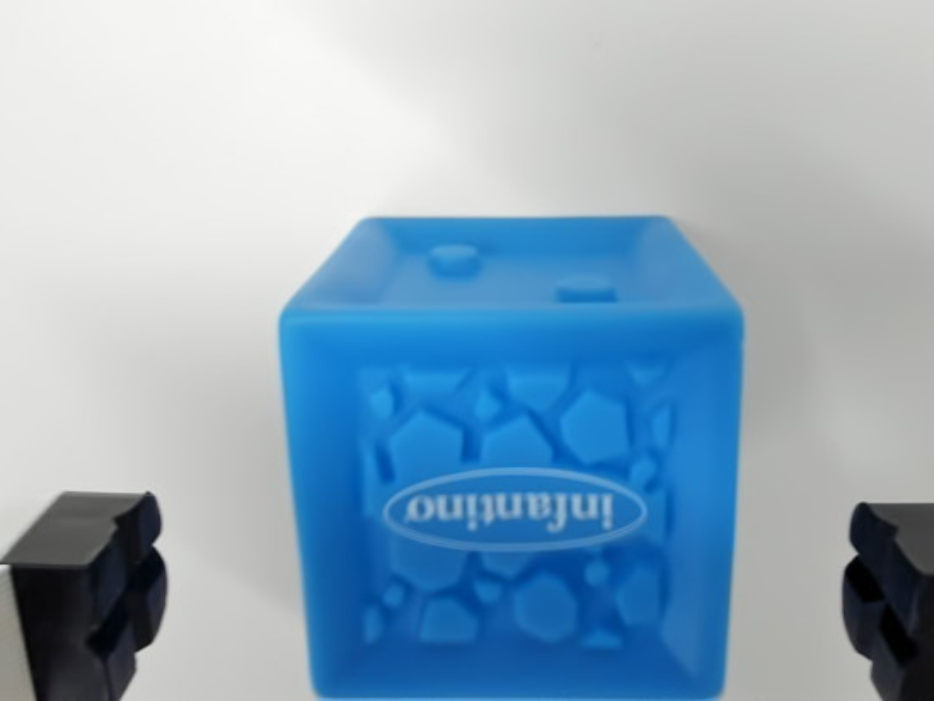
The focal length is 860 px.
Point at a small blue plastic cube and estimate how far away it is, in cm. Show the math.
Position in the image: (515, 386)
Edge pixels: (292, 457), (737, 457)
Span in the image = 737 - 292 = 445 px
Actual span: about 5.3 cm
Depth = focal length * actual span / span in the image = 860 * 5.3 / 445 = 10.2 cm
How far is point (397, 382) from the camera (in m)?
0.102
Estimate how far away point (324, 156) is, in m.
0.142
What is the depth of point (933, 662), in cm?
9.5
